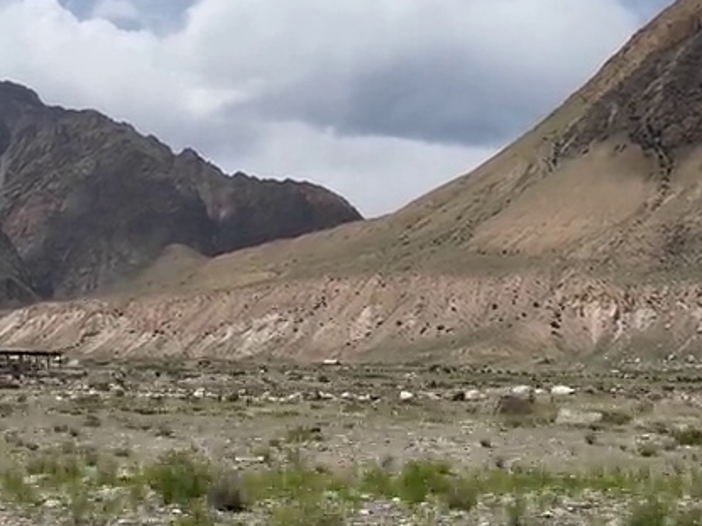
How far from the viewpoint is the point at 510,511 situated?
50.9 ft

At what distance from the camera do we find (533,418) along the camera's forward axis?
3702cm

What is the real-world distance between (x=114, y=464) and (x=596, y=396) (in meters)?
31.7

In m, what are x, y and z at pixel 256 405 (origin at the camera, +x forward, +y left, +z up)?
(43.37, 2.93, -4.37)

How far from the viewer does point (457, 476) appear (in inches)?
774

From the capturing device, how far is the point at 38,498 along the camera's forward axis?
15.6 meters

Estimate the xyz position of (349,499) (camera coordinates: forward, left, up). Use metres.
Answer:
(16.36, 0.03, -2.74)

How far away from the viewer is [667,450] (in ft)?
90.4

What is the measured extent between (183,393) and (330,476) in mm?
32331

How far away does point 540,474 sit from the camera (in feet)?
65.8

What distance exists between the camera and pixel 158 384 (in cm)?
5948

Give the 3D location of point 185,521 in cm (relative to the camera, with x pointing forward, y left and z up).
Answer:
(1374, 162, -253)

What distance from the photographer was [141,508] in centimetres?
1503

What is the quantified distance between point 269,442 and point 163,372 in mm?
45673

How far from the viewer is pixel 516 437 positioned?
3029 centimetres
